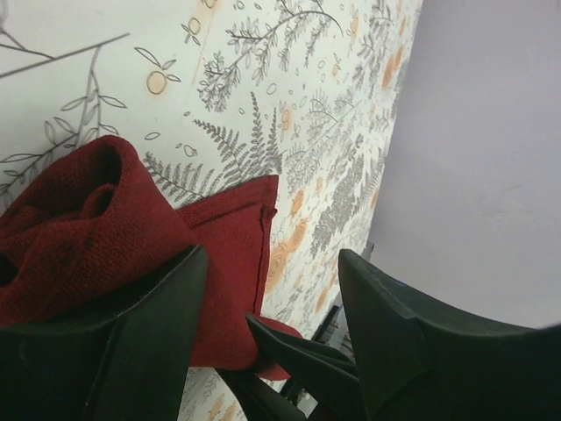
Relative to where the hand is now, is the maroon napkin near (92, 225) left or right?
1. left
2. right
1. left

